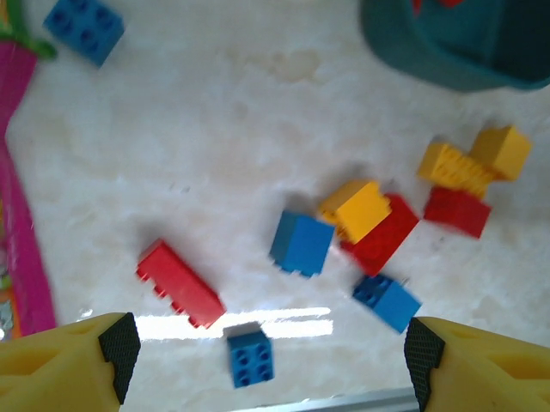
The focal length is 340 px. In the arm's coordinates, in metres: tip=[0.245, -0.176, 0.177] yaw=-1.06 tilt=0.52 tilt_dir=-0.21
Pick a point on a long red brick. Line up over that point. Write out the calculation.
Long red brick: pixel (181, 284)
Where the gripper would land: (193, 239)
Offset right in the picture ≈ -0.012 m
Offset up in the picture ≈ -0.024 m
Picture right, in the arm's axes = (cos(yaw), sin(yaw)) = (cos(-1.06), sin(-1.06)) = (0.489, -0.872)
Picture up, in the arm's axes = (-sin(yaw), cos(yaw)) = (0.872, 0.489)
Move = offset right × picture right + offset up × picture up = -0.012 × (0.489, -0.872) + (-0.024) × (0.872, 0.489) = (-0.027, -0.001) m
Target = tip + move = (0.245, -0.176) + (-0.027, -0.001) = (0.218, -0.177) m
Distance to move = √((-0.027)² + (-0.001)²) = 0.027 m
Already lined up (within 0.02 m)? 0.027 ≥ 0.02, so no
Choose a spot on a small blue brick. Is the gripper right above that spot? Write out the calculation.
Small blue brick: pixel (251, 357)
Where the gripper would land: (193, 239)
Offset right in the picture ≈ 0.038 m
Offset up in the picture ≈ -0.088 m
Picture right, in the arm's axes = (cos(yaw), sin(yaw)) = (cos(-1.06), sin(-1.06)) = (0.489, -0.872)
Picture up, in the arm's axes = (-sin(yaw), cos(yaw)) = (0.872, 0.489)
Move = offset right × picture right + offset up × picture up = 0.038 × (0.489, -0.872) + (-0.088) × (0.872, 0.489) = (-0.058, -0.076) m
Target = tip + move = (0.245, -0.176) + (-0.058, -0.076) = (0.187, -0.252) m
Distance to move = √((-0.058)² + (-0.076)²) = 0.096 m
Lined up (within 0.02 m)? 0.096 ≥ 0.02, so no
